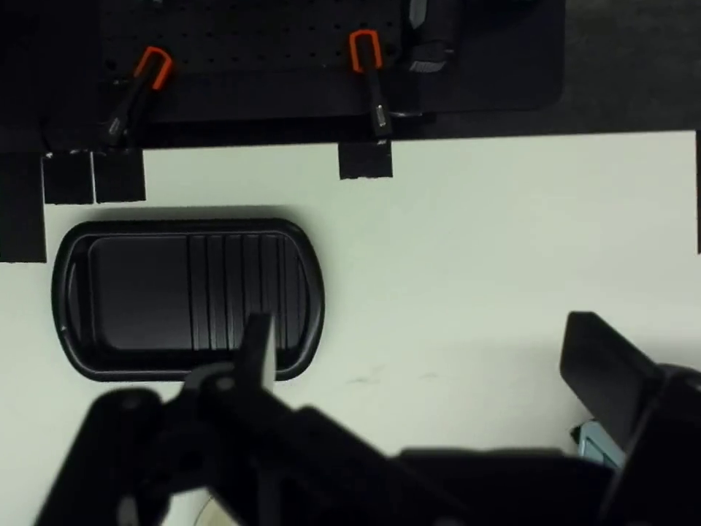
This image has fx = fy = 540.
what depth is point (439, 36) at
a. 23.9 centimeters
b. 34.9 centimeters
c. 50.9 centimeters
c
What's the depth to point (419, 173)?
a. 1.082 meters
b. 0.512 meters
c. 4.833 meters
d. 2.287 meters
b
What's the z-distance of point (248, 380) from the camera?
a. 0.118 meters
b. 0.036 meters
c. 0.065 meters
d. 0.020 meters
a
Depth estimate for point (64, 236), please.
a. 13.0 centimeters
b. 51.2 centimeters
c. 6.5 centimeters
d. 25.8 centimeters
b
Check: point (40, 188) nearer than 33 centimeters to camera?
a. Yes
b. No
b
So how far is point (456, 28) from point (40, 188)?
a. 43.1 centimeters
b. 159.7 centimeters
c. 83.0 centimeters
a
